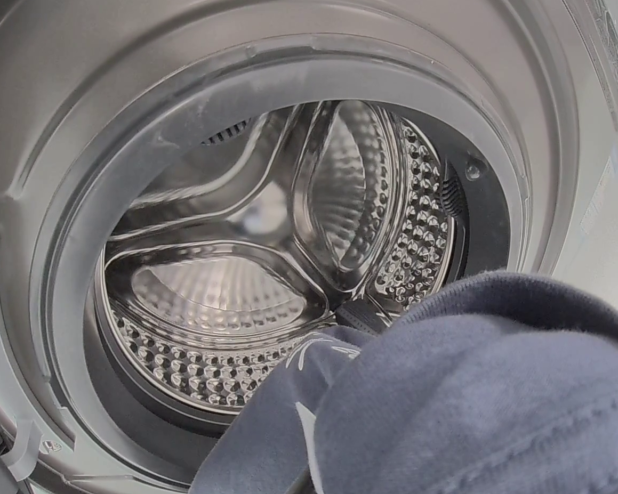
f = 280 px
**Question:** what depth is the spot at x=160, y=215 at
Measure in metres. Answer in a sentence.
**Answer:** The spot at x=160, y=215 has a depth from the camera of 0.36 m.

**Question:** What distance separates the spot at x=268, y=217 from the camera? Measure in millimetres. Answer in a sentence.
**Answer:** The camera sees the spot at x=268, y=217 at a depth of 395 mm.

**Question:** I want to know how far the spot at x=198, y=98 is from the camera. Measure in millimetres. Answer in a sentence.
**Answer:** Seen from the camera, the spot at x=198, y=98 lies at a depth of 79 mm.

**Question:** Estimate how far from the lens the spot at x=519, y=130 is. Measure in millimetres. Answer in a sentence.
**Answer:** In camera coordinates, the spot at x=519, y=130 has a depth of 133 mm.

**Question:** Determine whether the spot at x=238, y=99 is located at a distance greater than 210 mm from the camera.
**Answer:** no

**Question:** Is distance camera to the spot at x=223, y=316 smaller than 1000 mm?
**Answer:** yes

